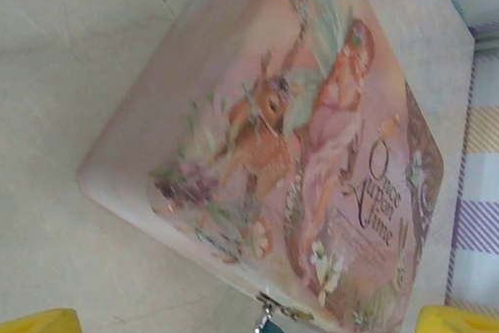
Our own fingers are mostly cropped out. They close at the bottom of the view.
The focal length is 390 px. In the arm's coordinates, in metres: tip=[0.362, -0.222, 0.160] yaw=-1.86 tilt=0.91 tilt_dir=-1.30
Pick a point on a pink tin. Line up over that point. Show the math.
Pink tin: at (309, 140)
Spot straight below the gripper: (35, 250)
Gap right in the picture ≈ 0.100 m
Gap up in the picture ≈ 0.053 m
Picture right, in the arm's axes = (cos(yaw), sin(yaw)) = (cos(-1.86), sin(-1.86)) = (-0.285, -0.958)
Picture up, in the arm's axes = (-sin(yaw), cos(yaw)) = (0.958, -0.285)
Move = gap right * picture right + gap up * picture up = 0.100 * (-0.285, -0.958) + 0.053 * (0.958, -0.285) = (0.022, -0.111) m
Goal = tip + move = (0.362, -0.222) + (0.022, -0.111) = (0.384, -0.333) m
Length of the move = sqrt(0.022^2 + (-0.111)^2) = 0.113 m
Lined up before the move (within 0.02 m)? 0.113 >= 0.02, so no
